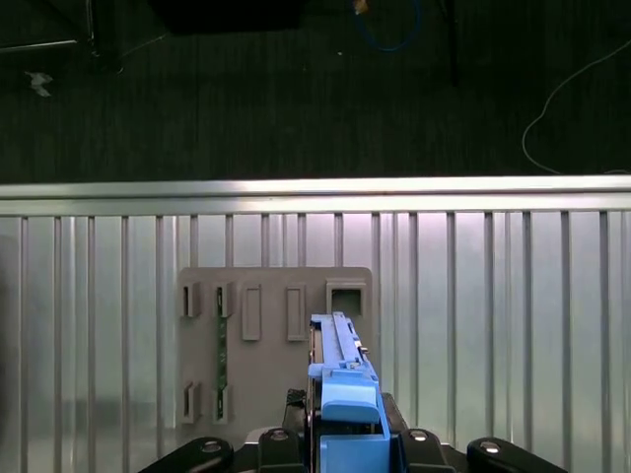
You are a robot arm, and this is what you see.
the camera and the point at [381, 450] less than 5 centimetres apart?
No
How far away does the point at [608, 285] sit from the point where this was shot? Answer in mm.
406 millimetres
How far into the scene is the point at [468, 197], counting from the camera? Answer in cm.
41.3 centimetres
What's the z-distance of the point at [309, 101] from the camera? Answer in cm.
123.7 centimetres
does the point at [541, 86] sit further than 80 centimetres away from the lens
Yes
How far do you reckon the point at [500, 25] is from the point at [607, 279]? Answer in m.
1.111 metres
